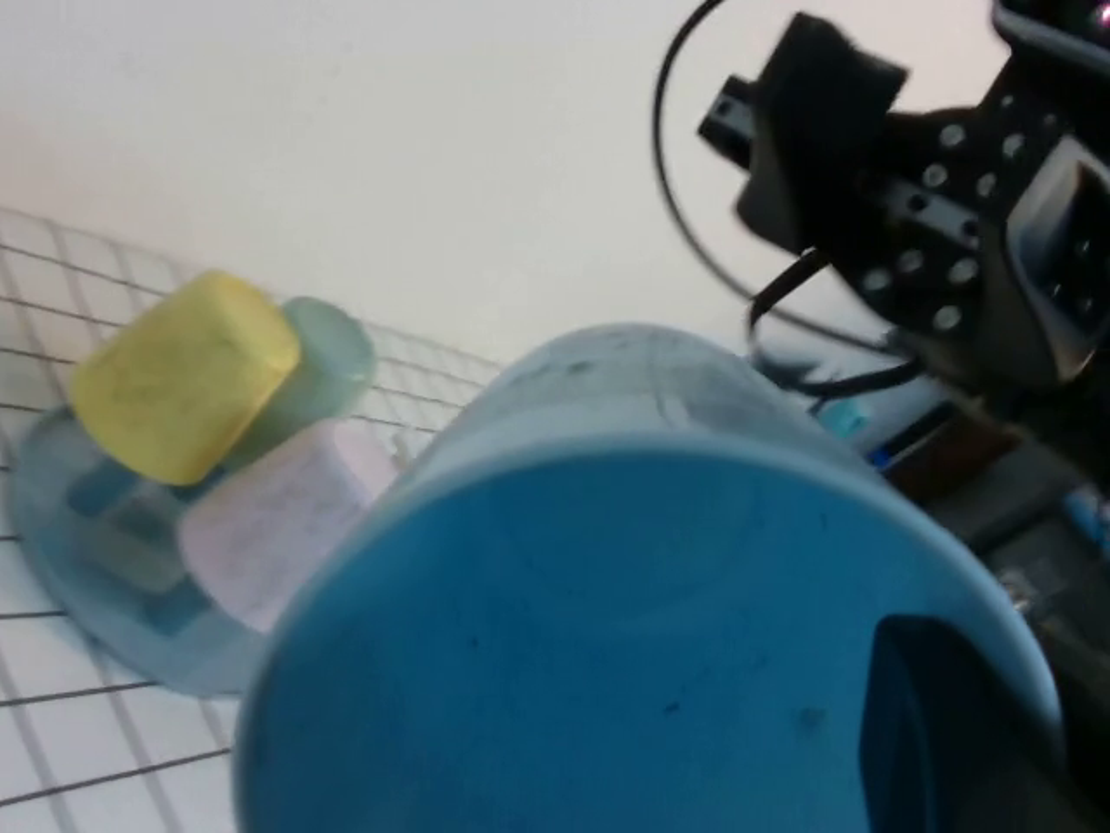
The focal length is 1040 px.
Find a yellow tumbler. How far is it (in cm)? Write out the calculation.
Location: (170, 391)
Opposite edges: (106, 453), (274, 305)
Apparent size = √((274 - 106)² + (453 - 305)²) = 224 px
Real size ≈ 9.5 cm
Depth = focal length · real size / apparent size = 1040 · 9.5 / 224 = 44.1 cm
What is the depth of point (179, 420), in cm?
45.5
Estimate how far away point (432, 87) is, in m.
0.682
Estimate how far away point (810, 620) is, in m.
0.172
